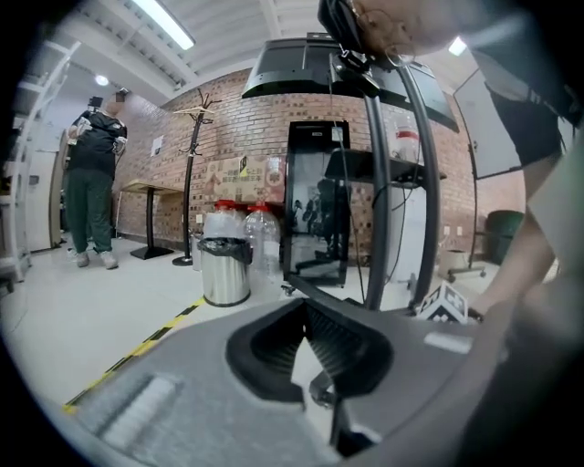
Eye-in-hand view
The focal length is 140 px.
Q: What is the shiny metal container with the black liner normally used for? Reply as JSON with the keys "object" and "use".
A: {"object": "trash bin", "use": "holding rubbish"}
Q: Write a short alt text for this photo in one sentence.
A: A wide-angle view of a brick-walled room with a large screen on a stand, a metal bin and people on both sides.
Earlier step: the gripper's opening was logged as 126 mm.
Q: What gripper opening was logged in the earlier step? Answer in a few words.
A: 126 mm
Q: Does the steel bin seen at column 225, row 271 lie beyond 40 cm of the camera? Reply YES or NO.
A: YES.
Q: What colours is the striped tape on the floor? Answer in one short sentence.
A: The tape is yellow and black.
